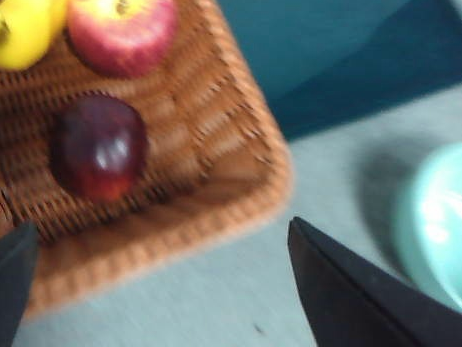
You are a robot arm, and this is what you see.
For this frame, decide whether the end effector is aligned with the red apple at <122, 12> to within 33 millimetres.

no

how far in front of the tool tip is the green bowl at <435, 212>, along the approach
Report lengths in millimetres. Just the number.

201

Along the gripper's pointing direction, how far is the fingertip plane from the dark maroon plum? Report lengths in millimetres. Just the number.

118

Where does the green bowl sit laterally compared with the fingertips? Report lengths in millimetres. Just the number. Use signs: + is right.

208

Along the approach direction, how far is the red apple at <122, 12> past the fingertips? Report lengths in millimetres. Just the number.

176

For alignment with the dark maroon plum, would you move the gripper left or right?

left

